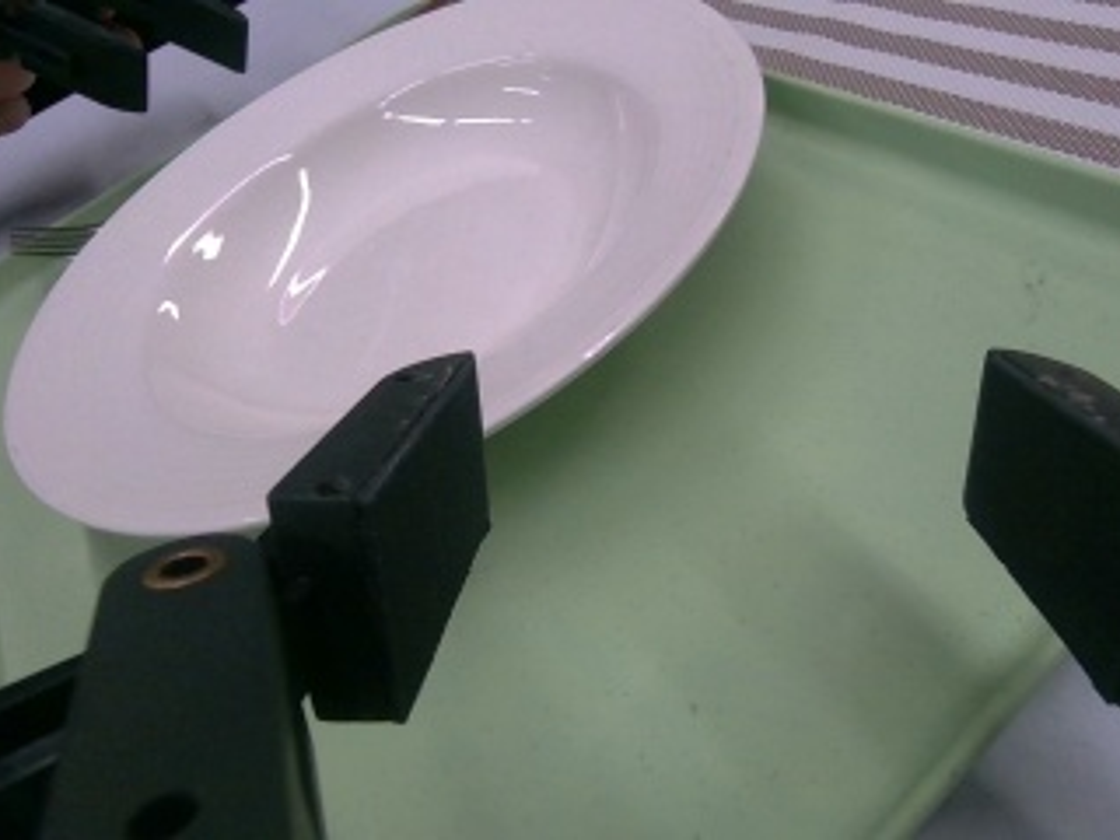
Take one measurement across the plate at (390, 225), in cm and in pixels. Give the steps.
True size ≈ 20.1 cm
Opposite edges: (20, 468), (752, 50)
Size in pixels = √((752 − 20)² + (468 − 50)²) = 843 px
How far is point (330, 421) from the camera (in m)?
0.198
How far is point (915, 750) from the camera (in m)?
0.117
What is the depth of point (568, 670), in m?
0.142
